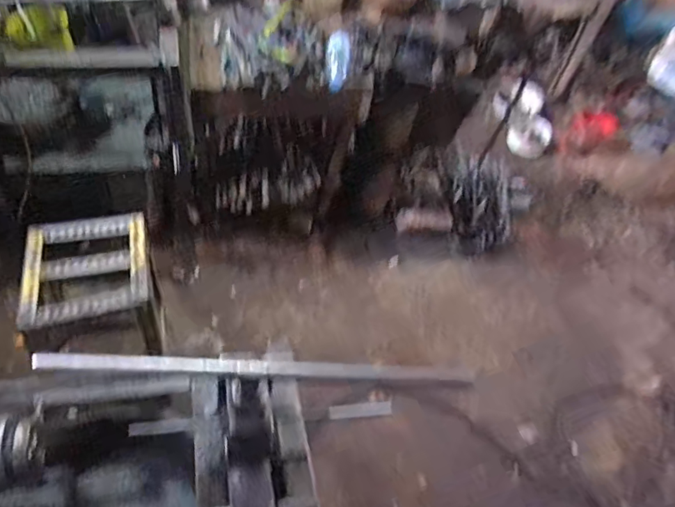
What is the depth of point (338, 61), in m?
1.347
